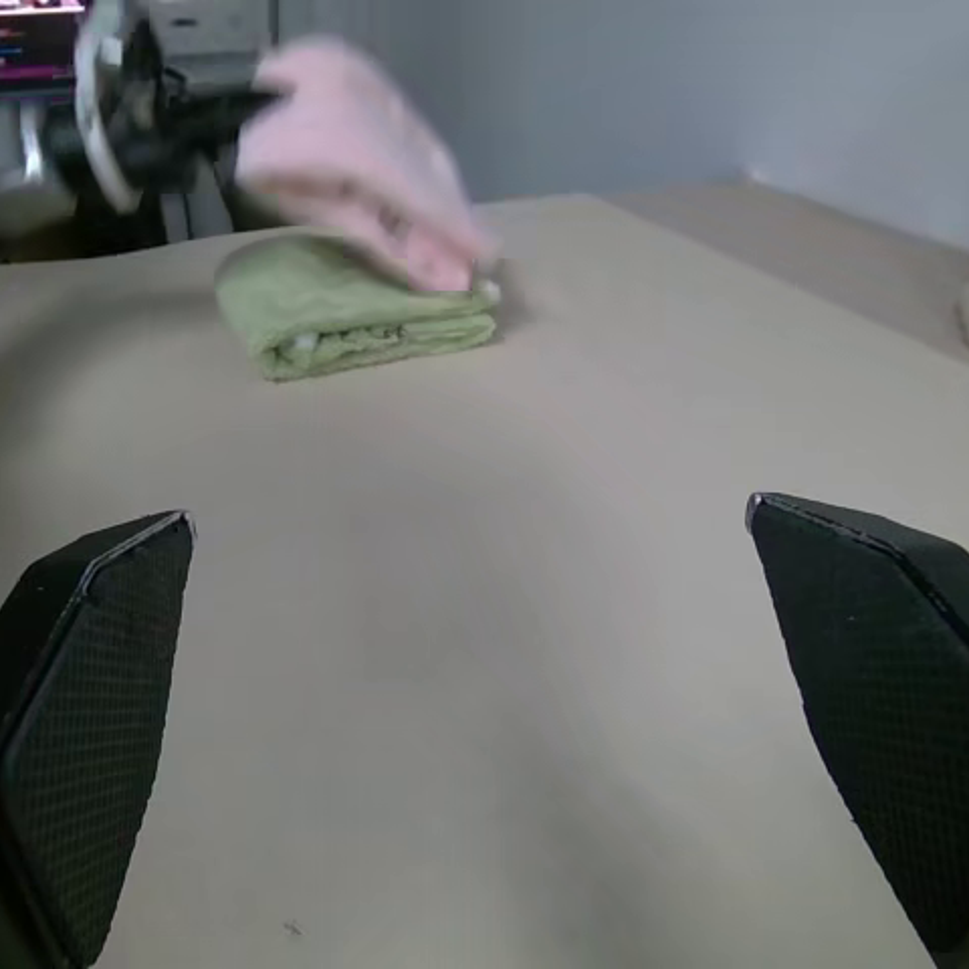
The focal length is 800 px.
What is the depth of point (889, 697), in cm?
7.3
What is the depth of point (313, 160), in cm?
43.8
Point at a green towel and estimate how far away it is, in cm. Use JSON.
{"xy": [315, 313], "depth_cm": 47.2}
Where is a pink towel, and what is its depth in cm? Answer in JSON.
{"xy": [342, 156], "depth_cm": 44.2}
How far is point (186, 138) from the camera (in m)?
0.44
